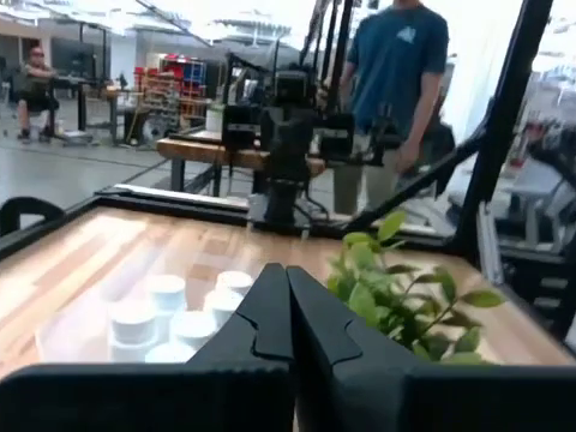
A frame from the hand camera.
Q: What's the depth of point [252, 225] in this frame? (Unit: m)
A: 0.75
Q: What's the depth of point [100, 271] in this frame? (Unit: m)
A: 0.50
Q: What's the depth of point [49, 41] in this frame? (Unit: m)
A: 4.10
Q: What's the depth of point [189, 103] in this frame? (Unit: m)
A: 4.16
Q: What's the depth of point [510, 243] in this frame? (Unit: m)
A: 0.85
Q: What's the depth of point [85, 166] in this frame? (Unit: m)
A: 4.24
